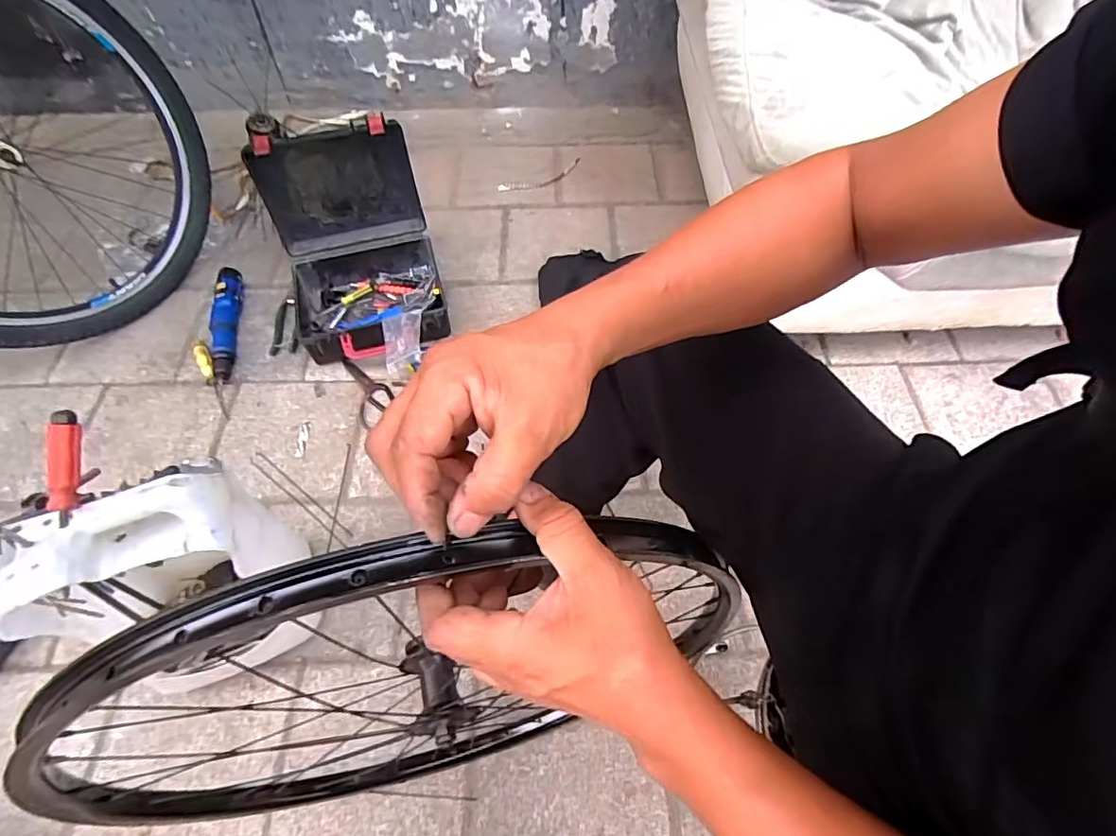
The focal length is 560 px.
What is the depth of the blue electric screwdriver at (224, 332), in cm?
111.6
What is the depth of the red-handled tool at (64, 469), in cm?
53.6
